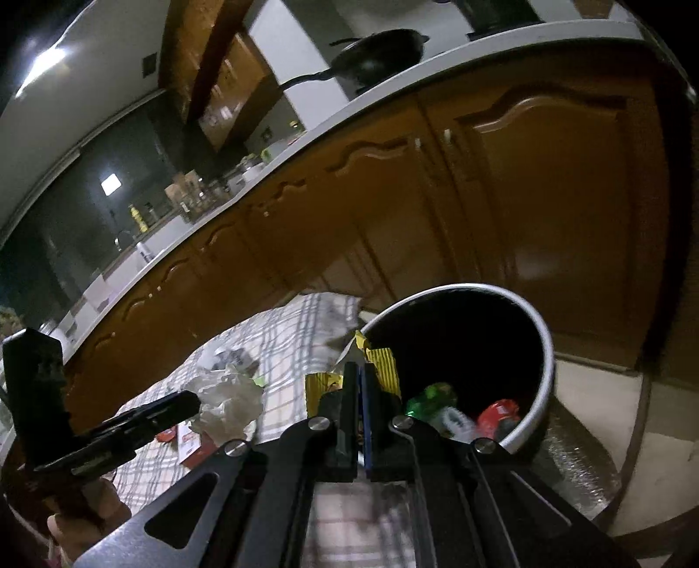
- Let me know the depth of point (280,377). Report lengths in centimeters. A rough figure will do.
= 33
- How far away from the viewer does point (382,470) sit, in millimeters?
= 66
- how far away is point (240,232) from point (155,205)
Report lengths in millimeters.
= 924
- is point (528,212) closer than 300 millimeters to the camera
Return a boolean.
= False
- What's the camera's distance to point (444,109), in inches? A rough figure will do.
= 15
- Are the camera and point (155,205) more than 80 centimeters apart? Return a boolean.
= True
